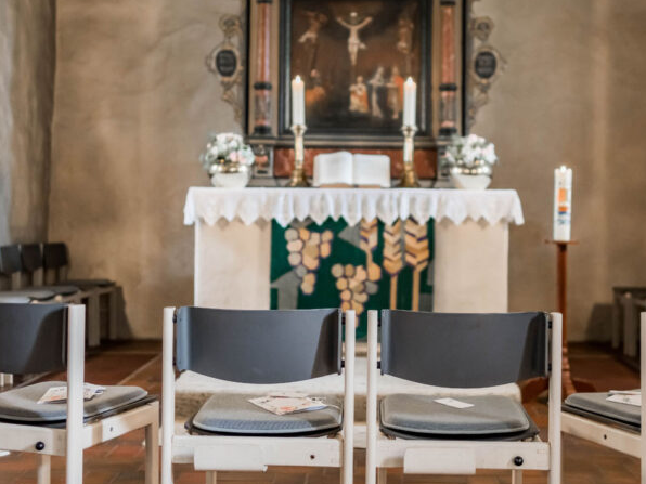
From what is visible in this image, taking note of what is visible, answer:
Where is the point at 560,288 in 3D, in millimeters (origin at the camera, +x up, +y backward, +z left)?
(-285, -5320, -1458)

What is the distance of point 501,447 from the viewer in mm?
2486

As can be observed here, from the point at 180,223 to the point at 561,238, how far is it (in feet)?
12.8

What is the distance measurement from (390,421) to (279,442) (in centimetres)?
34

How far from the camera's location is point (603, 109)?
7.67 m

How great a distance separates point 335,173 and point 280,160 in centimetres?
177

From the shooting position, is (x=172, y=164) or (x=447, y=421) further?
(x=172, y=164)

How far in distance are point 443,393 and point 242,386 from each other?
1.06m

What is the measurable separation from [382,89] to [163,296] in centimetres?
269

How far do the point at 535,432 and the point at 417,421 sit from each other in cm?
36

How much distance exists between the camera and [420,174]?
7.38 m

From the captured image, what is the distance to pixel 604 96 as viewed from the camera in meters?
7.66

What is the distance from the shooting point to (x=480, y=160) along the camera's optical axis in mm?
5794

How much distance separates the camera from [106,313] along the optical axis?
790 centimetres

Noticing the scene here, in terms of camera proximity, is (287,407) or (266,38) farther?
(266,38)

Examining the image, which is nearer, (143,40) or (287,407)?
(287,407)

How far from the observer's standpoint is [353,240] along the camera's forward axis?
5402 mm

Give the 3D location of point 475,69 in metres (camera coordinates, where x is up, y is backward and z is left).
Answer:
(1.54, -7.70, -1.36)

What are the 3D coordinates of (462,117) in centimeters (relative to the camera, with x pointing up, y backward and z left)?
(105, -730, -117)

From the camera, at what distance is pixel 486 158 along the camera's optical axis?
5.81 meters

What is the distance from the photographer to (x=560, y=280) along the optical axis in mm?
5299
